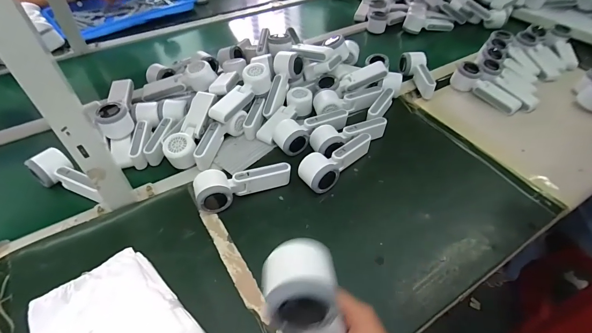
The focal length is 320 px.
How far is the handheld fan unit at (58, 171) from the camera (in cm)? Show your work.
Endpoints: (43, 150), (99, 203)
Real size ≈ 13.8 cm
Size in pixels = √((99 − 43)² + (203 − 150)²) = 77 px
Depth = focal length × real size ÷ size in pixels = 320 × 13.8 ÷ 77 = 57.4 cm
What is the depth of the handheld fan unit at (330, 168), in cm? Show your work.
Endpoints: (311, 189), (366, 133)
Real size ≈ 14.7 cm
Size in pixels = √((366 − 311)² + (189 − 133)²) = 78 px
Depth = focal length × real size ÷ size in pixels = 320 × 14.7 ÷ 78 = 60.3 cm
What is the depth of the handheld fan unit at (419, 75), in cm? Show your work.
Endpoints: (408, 51), (426, 99)
Real size ≈ 12.6 cm
Size in pixels = √((426 − 408)² + (99 − 51)²) = 51 px
Depth = focal length × real size ÷ size in pixels = 320 × 12.6 ÷ 51 = 79.1 cm
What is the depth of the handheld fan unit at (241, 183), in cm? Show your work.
Endpoints: (193, 191), (289, 182)
Real size ≈ 17.0 cm
Size in pixels = √((289 − 193)² + (191 − 182)²) = 96 px
Depth = focal length × real size ÷ size in pixels = 320 × 17.0 ÷ 96 = 56.7 cm
